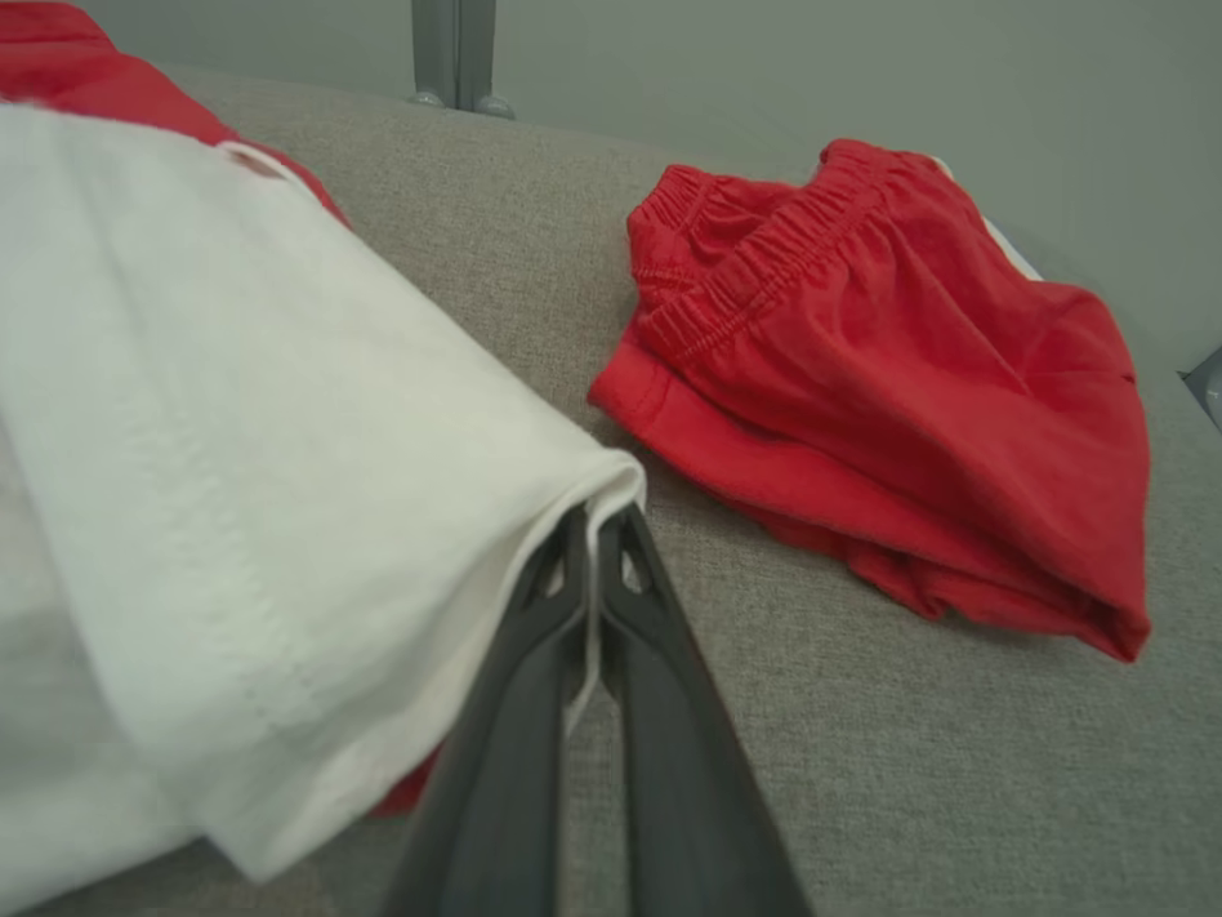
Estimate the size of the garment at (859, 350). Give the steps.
Physical size ≈ 14.7 cm
Endpoints: (629, 227), (1144, 503)
Apparent size = √((1144 - 629)² + (503 - 227)²) = 584 px
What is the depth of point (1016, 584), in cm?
14.9
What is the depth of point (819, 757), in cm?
14.0
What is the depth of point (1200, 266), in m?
0.588
